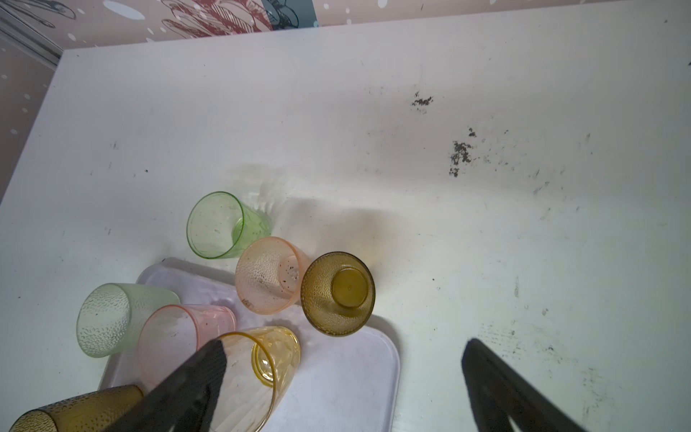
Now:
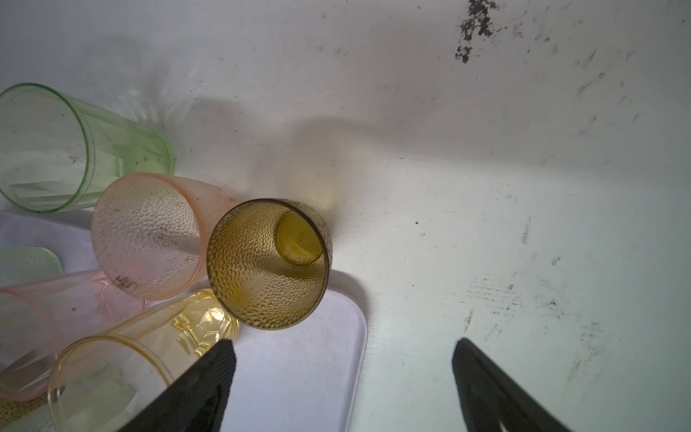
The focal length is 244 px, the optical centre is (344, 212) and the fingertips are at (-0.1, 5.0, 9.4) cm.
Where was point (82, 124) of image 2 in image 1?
[243, 211]
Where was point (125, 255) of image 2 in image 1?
[247, 287]
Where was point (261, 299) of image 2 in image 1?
[327, 322]
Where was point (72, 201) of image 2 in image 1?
[226, 253]
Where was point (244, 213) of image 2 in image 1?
[322, 263]
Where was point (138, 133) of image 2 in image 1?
[259, 216]
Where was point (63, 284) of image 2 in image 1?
[200, 307]
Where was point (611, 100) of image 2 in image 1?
[557, 198]
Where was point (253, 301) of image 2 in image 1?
[320, 321]
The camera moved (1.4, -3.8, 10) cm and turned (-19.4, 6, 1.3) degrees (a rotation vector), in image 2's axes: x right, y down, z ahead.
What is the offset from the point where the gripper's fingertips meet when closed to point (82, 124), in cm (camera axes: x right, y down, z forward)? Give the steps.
Same point in image 1: (243, 211)
Lens distortion: small
Without the rotation = (243, 211) rotated by (19.4, -6, -1.3) degrees = (203, 125)
Disparity in x = 203 - 82 = 121 px
Pixels from centre = 203 - 344 = -141 px
Depth = (focal length · move right - pixels from centre · move ahead) / disparity = (244 · 1.4 - (-141) · 10) / 121 = (341.6 - (-1410)) / 121 = 1751.6 / 121 = 14.5 cm
Right of the camera ≈ -15.7 cm
Down from the camera ≈ -4.9 cm
Offset = (right, down, depth) - fingertips = (-15.7, -4.9, 14.5) - (-0.1, 5.0, 9.4) = (-15.6, -9.9, 5.1) cm
Is that point where the fingertips would close? no
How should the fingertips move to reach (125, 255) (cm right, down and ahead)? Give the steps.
Same point in image 1: (247, 287)
Lens distortion: small
Without the rotation = (247, 287) rotated by (19.4, -6, -1.3) degrees = (222, 206)
Disparity in x = 222 - 125 = 97 px
Pixels from centre = 222 - 344 = -122 px
Depth = (focal length · move right - pixels from centre · move ahead) / disparity = (244 · 1.4 - (-122) · 10) / 97 = (341.6 - (-1220)) / 97 = 1561.6 / 97 = 16.1 cm
Right of the camera ≈ -14.6 cm
Down from the camera ≈ 2.7 cm
Offset = (right, down, depth) - fingertips = (-14.6, 2.7, 16.1) - (-0.1, 5.0, 9.4) = (-14.5, -2.3, 6.7) cm
Is that point where the fingertips would close? no
